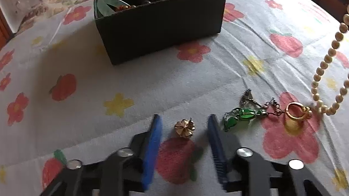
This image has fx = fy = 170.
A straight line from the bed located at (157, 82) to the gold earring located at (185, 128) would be 0.05 meters long.
